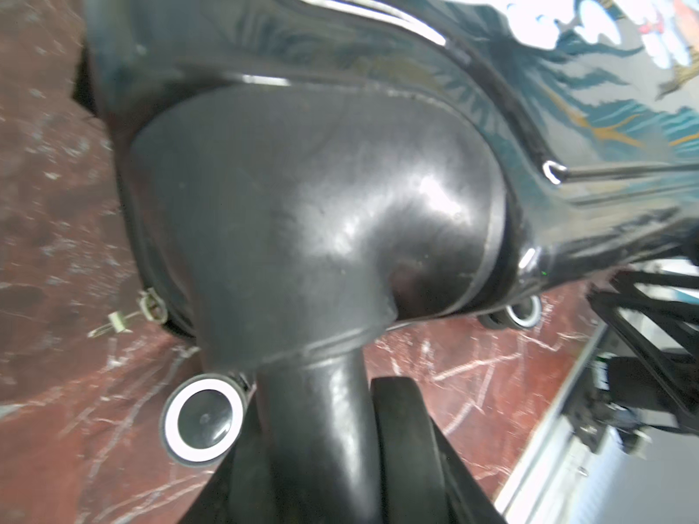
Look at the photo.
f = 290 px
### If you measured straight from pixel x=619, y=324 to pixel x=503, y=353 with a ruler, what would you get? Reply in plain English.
About 0.179 m, straight-line.

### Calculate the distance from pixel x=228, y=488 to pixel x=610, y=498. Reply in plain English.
About 0.566 m.

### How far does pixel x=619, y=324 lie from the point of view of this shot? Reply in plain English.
0.217 m.

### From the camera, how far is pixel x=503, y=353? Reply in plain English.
Looks like 0.383 m.

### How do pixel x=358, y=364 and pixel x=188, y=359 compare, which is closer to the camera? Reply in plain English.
That would be pixel x=358, y=364.

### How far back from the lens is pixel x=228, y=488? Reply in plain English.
Pixel x=228, y=488 sits about 0.063 m away.

